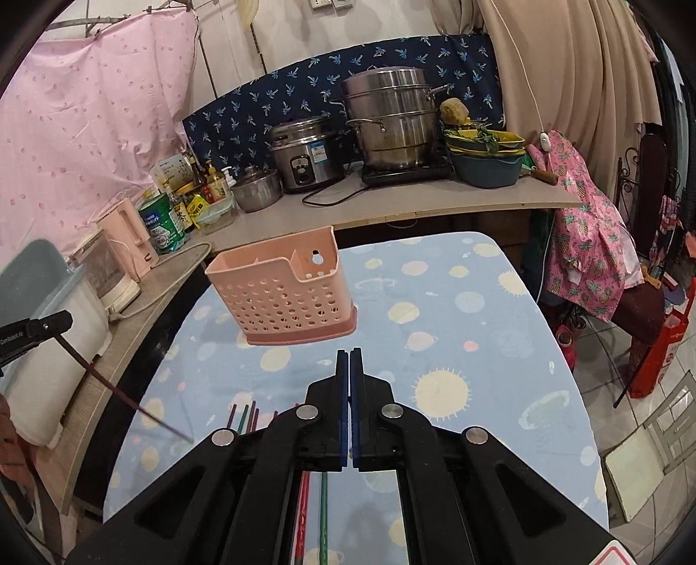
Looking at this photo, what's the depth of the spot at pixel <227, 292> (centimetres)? Estimated at 36.0 centimetres.
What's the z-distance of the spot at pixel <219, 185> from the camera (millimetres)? About 991 millimetres.
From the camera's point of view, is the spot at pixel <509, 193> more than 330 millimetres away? Yes.
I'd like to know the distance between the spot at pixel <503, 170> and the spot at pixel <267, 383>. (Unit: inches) Approximately 29.0 inches.
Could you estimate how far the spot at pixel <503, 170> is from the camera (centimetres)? It's roughly 58.6 centimetres from the lens.
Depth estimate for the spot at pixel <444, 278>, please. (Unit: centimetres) Roughly 43.7 centimetres from the viewpoint.
